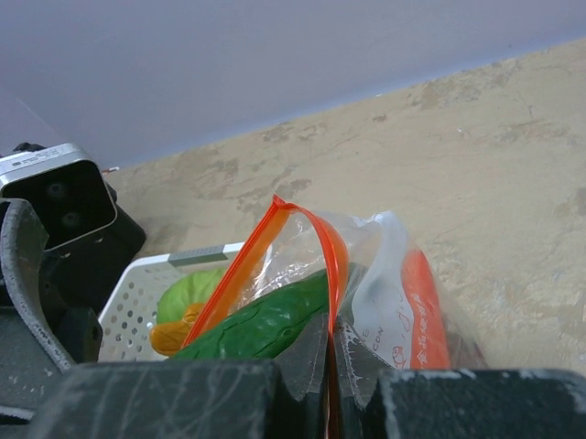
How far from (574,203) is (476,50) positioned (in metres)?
0.325

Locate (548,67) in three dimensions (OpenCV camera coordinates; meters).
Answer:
(0.350, -0.210, 0.510)

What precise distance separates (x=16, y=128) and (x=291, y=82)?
1.927 feet

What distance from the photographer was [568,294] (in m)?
0.318

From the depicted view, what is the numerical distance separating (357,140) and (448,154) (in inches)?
6.01

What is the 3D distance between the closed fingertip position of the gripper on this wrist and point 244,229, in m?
0.448

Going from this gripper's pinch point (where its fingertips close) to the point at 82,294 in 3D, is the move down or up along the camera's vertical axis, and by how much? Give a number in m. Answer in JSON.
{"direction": "down", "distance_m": 0.069}

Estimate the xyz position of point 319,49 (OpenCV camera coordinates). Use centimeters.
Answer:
(4.3, -27.4, 64.2)

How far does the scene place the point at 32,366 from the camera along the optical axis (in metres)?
0.127

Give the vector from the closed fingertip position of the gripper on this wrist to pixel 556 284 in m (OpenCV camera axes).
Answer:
(0.220, 0.020, 0.182)

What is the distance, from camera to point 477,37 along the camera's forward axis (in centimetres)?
56.7

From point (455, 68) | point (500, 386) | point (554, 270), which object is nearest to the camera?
point (500, 386)

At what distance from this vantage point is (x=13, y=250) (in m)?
0.148

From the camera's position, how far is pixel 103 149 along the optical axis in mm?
944

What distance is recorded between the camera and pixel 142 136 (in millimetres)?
885

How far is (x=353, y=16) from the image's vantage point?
59.0 centimetres

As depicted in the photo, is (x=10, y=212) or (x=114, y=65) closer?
(x=10, y=212)

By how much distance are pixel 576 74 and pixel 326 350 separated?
1.856ft

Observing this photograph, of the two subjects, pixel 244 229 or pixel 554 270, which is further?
pixel 244 229

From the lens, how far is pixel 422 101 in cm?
58.9

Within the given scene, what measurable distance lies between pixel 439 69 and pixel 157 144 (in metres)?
0.599

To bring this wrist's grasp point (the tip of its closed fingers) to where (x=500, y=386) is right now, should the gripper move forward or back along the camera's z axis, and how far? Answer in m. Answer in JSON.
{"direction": "back", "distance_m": 0.114}

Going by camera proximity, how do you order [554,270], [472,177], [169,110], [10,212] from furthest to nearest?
[169,110] > [472,177] > [554,270] > [10,212]

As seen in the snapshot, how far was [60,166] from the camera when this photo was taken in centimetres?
20.6

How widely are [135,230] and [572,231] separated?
2.014 ft

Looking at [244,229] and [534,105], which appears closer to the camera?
[534,105]

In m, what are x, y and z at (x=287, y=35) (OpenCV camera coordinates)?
(-0.008, -0.293, 0.637)
